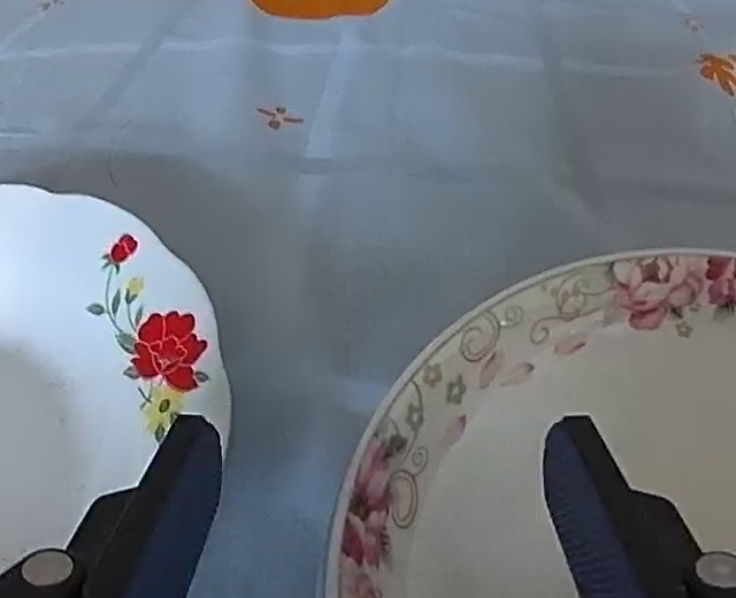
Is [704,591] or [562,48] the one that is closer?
[704,591]

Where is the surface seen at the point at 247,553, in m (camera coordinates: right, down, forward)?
(-0.027, 0.057, 0.150)

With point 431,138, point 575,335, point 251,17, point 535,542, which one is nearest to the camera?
point 535,542

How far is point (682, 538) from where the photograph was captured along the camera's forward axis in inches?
3.26

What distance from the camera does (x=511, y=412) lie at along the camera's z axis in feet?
0.514

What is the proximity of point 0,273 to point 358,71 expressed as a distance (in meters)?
0.191

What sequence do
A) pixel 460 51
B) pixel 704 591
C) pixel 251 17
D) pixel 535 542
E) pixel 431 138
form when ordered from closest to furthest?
1. pixel 704 591
2. pixel 535 542
3. pixel 431 138
4. pixel 460 51
5. pixel 251 17

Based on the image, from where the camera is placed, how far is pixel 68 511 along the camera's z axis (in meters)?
0.154

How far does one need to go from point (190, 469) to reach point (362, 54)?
27.0 centimetres

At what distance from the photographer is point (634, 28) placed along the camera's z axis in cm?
37.2

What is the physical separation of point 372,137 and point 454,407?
154 millimetres

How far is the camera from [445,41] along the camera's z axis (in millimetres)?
344

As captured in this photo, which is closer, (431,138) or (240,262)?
(240,262)

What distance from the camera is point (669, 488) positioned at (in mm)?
155

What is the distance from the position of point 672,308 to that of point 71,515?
0.511ft

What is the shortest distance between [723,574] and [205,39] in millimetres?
346

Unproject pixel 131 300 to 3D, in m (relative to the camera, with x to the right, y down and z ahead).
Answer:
(-0.061, 0.001, 0.176)

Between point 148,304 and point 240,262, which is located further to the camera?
point 240,262

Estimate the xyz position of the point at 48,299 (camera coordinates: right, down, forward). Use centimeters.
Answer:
(-9.1, 0.1, 18.8)

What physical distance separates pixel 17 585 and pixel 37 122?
26.7 cm

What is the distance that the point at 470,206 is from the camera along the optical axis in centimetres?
24.2

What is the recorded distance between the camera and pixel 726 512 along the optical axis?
14.9 centimetres

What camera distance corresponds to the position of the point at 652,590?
7.4cm
